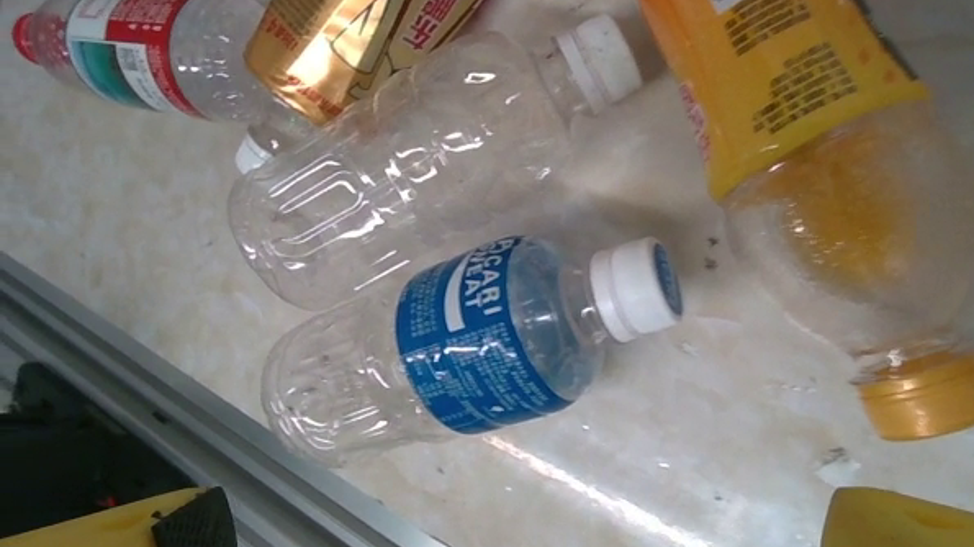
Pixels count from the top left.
> To crop away whatever lies beyond the blue-label bottle @ [490, 344], on the side opposite the orange bottle @ [802, 90], which edge of the image would you trim, right or left?
left
> If I push the orange bottle @ [802, 90] from its left side, will it move toward the centre or away from the centre of the photo?
away from the centre
> Suppose the robot spins its wrist half a turn around the camera's viewing axis. Would the red-label bottle @ [131, 43] then appear right or left of the unlabelled bottle @ [428, 156]?
right
> If pixel rows were numbered from the bottom of the photo upward, which of the blue-label bottle @ [490, 344] or the unlabelled bottle @ [428, 156] would sit on a higher-numbered row?
the unlabelled bottle
> In a camera frame with z pointing forward, is the z-offset from the red-label bottle @ [131, 43] to the orange bottle @ [802, 90] positive or negative?
negative
> Switching sharp focus from the red-label bottle @ [131, 43] to the orange bottle @ [802, 90], should the focus distance move farther or nearer?
nearer
